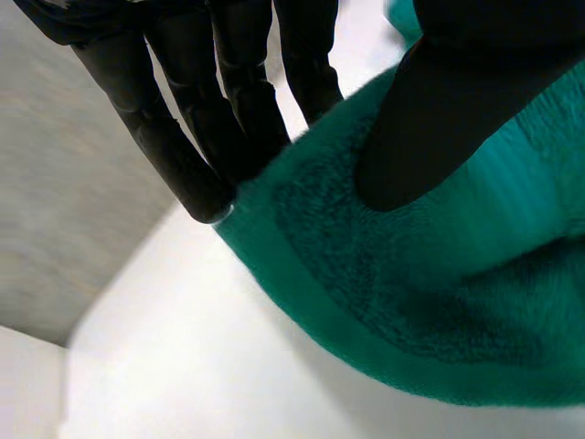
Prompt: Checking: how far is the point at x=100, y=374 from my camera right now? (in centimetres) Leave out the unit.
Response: 40.5

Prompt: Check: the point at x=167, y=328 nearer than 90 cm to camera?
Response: yep

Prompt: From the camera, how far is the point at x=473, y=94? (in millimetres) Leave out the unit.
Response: 69

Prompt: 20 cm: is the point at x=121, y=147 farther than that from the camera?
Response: yep

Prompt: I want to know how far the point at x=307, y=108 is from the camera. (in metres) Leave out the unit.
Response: 0.146

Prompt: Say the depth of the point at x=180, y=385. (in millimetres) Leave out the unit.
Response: 307

